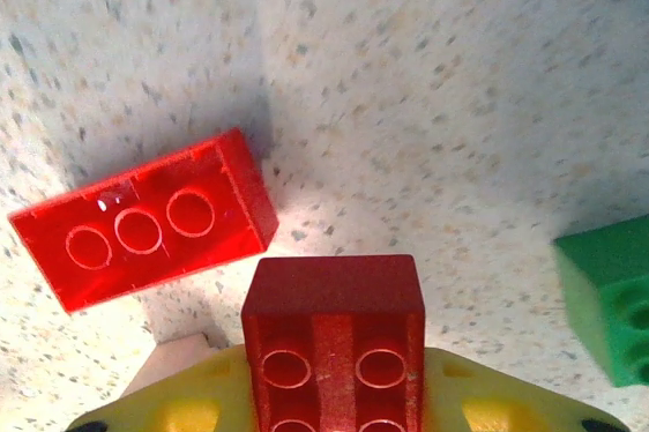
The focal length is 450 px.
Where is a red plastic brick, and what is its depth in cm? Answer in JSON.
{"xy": [189, 211], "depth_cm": 11.8}
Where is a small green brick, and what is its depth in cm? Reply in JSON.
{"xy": [621, 270], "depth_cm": 11.1}
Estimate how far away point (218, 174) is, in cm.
11.8
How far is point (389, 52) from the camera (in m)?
0.121
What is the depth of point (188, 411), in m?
0.071
